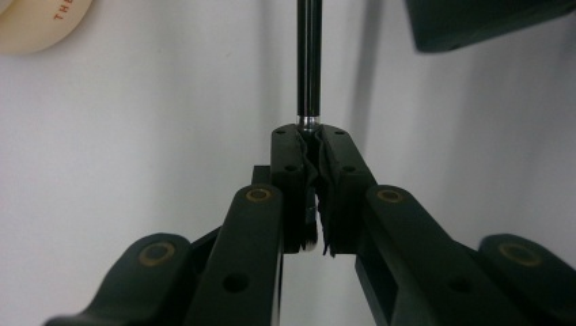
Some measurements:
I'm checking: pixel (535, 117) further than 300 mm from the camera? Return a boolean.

False

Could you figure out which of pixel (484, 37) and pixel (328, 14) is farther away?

Pixel (328, 14) sits farther back.

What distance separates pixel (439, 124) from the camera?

Estimated at 144 mm.

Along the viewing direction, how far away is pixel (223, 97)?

About 152 mm.

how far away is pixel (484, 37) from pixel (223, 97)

Just about 113 mm.

